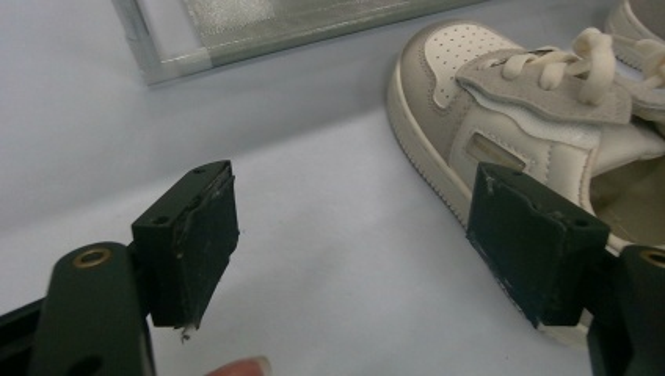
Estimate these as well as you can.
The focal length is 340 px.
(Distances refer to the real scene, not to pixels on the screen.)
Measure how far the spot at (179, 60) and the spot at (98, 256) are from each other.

about 5.5 inches

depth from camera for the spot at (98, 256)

about 2.8 inches

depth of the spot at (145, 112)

about 6.8 inches

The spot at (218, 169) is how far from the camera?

about 3.8 inches

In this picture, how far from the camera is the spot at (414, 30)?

about 8.7 inches

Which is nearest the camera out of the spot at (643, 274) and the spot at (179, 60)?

the spot at (643, 274)

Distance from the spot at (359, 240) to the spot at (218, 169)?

about 3.0 inches

